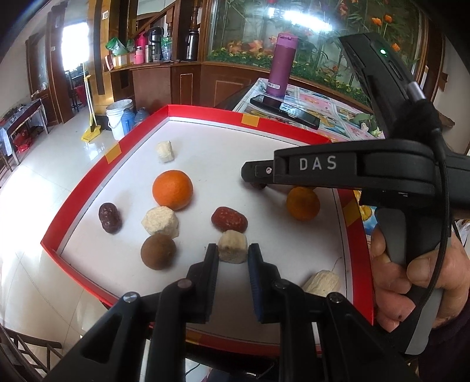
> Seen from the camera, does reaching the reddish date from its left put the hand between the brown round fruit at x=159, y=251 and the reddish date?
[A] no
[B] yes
[B]
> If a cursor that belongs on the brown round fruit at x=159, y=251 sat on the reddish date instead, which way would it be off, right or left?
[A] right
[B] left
[A]
